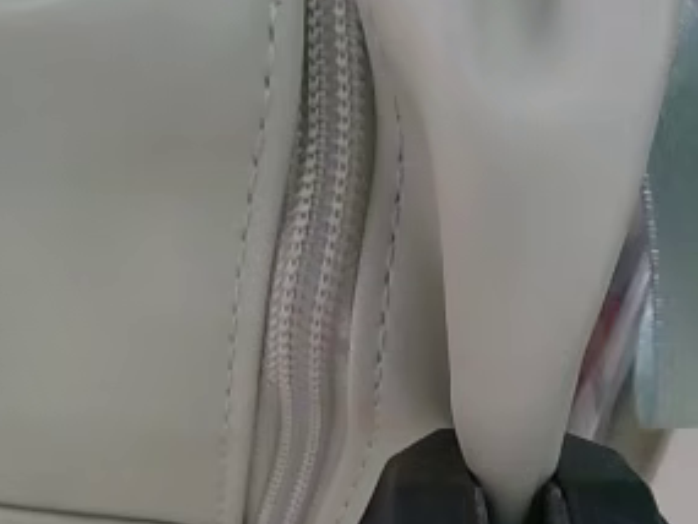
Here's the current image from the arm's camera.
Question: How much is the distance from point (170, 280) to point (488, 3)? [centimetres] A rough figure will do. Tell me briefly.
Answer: Straight line: 5 centimetres.

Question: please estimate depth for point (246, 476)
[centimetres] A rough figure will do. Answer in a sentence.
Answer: I'd estimate 12 centimetres.

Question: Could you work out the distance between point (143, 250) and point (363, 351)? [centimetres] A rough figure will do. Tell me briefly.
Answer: Approximately 3 centimetres.

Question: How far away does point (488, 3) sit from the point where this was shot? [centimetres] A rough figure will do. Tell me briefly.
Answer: Roughly 9 centimetres from the viewpoint.

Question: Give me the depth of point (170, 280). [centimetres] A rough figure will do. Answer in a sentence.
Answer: I'd say 11 centimetres.

